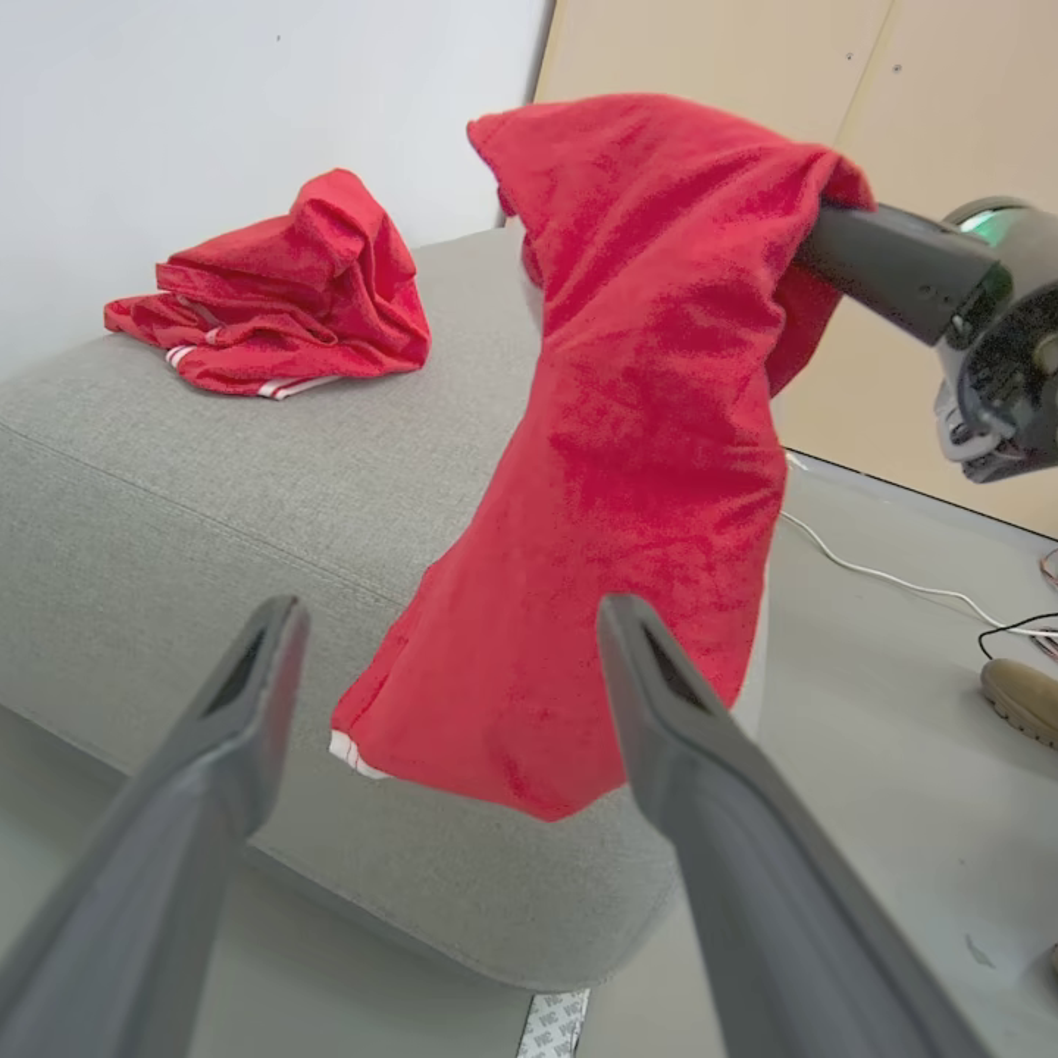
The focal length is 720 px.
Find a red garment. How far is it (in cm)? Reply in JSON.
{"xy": [663, 196], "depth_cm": 18.4}
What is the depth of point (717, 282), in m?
0.168
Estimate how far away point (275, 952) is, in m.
0.536
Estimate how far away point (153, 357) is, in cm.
50.2
